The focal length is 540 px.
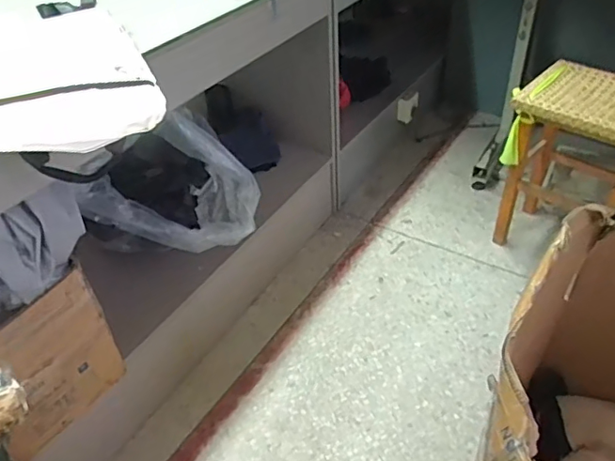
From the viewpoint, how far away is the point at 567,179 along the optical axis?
164.9 centimetres

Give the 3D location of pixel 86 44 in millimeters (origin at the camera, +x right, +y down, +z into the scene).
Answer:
(-347, -293, 851)

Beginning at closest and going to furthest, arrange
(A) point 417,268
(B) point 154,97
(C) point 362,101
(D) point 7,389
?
1. (D) point 7,389
2. (B) point 154,97
3. (A) point 417,268
4. (C) point 362,101

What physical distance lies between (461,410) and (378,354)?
235mm

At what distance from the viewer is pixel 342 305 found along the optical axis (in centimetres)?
146.2

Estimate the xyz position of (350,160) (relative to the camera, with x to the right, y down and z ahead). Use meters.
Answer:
(0.148, -0.244, 1.843)

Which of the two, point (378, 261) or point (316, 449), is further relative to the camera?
point (378, 261)

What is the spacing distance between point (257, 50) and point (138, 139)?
31.8 centimetres

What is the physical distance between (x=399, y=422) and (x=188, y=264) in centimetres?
60.1

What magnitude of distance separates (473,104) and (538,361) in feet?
4.693

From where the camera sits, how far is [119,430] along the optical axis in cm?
120.8

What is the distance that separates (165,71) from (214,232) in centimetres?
33.5

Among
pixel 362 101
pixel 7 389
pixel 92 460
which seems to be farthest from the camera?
pixel 362 101

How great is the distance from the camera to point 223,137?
1752 millimetres

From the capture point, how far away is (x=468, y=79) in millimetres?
2170

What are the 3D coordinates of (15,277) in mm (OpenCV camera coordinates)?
(-413, 66, 778)

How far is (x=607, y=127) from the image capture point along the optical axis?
45.24 inches

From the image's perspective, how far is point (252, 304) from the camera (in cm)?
148.2

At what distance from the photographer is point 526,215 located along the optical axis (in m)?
1.648

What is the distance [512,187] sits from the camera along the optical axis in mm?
1480

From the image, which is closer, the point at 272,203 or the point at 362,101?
the point at 272,203

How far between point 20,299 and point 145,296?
0.473 metres

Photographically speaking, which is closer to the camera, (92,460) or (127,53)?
(127,53)
